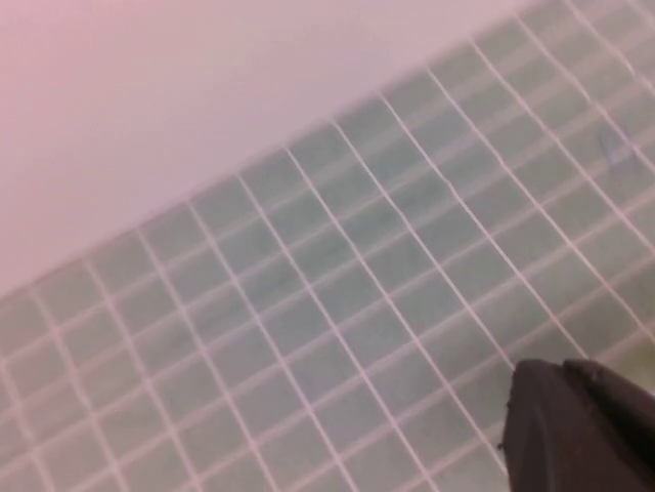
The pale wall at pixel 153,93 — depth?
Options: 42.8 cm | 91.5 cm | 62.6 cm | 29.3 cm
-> 42.8 cm
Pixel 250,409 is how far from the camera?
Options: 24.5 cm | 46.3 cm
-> 46.3 cm
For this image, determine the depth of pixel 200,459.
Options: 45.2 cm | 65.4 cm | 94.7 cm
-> 45.2 cm
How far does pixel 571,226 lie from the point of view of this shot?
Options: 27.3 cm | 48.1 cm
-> 48.1 cm
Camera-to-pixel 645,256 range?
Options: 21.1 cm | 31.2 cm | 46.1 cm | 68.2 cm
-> 46.1 cm
